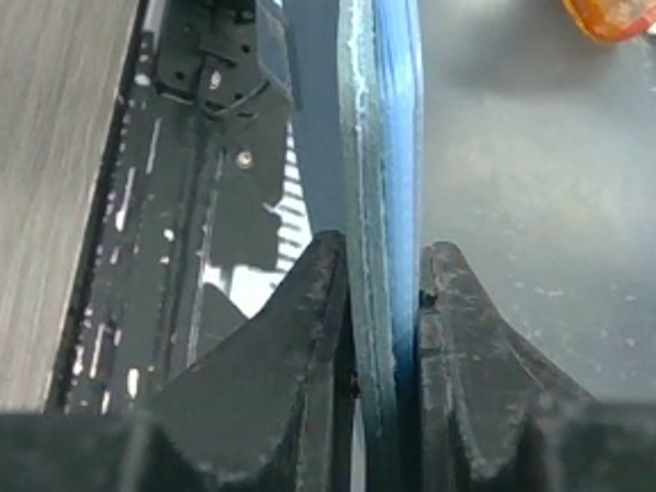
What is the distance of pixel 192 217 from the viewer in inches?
22.77

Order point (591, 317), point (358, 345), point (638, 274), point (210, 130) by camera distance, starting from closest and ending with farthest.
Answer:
point (358, 345) → point (210, 130) → point (591, 317) → point (638, 274)

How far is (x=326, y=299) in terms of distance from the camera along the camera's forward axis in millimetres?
117

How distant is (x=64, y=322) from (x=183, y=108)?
156mm

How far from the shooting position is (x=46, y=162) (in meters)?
0.546

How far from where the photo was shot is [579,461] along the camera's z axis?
36mm

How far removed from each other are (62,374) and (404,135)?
434mm

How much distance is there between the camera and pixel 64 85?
57.0 cm

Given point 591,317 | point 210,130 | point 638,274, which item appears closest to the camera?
point 210,130

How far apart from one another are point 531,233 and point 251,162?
22.6cm

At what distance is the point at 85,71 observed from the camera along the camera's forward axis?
581 millimetres

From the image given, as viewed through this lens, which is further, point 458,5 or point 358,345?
point 458,5

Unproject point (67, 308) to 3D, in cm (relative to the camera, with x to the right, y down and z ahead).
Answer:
(-13.3, 3.1, 52.1)

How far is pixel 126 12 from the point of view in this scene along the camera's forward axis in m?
0.615

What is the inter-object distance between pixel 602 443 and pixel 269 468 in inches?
1.46

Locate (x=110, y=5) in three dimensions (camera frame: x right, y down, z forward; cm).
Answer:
(-13.5, -15.0, 60.9)

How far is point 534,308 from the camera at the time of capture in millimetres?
685

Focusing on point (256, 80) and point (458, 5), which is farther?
point (458, 5)

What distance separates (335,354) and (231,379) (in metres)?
0.025

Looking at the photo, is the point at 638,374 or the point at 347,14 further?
the point at 638,374

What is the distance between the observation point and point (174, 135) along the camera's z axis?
1.949 ft

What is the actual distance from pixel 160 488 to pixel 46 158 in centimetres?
52.7

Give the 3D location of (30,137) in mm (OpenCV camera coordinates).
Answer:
(-162, -60, 546)
